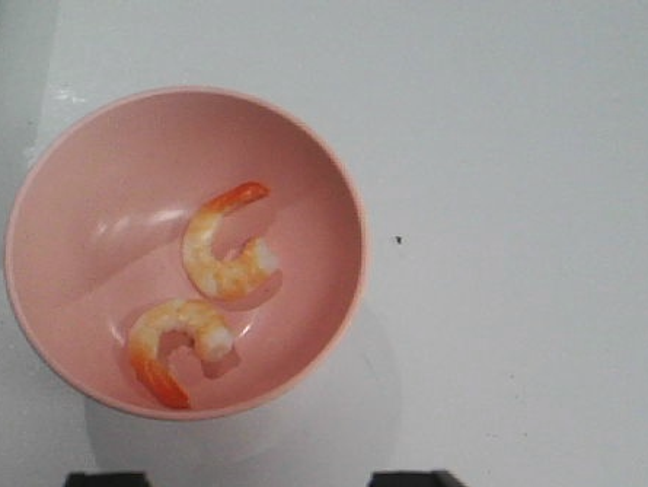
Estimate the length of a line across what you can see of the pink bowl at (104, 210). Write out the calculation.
Physical size ≈ 13.4 cm
Edge pixels: (61, 376), (307, 130)
Size in pixels = √((307 - 61)² + (376 - 130)²) = 348 px
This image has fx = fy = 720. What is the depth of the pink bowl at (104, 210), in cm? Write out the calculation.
Distance from the camera = focal length · physical size / size in pixels = 720 · 13.4 / 348 = 27.7 cm
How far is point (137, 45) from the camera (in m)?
0.37
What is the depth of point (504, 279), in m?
0.33
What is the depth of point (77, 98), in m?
0.36
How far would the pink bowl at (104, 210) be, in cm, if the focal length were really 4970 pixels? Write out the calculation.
Distance from the camera = focal length · physical size / size in pixels = 4970 · 13.4 / 348 = 191.4 cm
